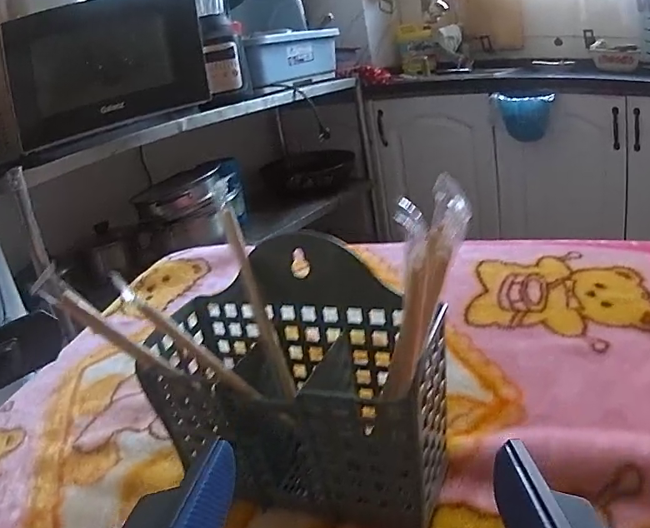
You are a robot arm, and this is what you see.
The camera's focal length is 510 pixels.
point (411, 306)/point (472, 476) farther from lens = point (472, 476)
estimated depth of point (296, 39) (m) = 1.436
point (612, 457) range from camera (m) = 0.271
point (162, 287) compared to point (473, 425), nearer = point (473, 425)
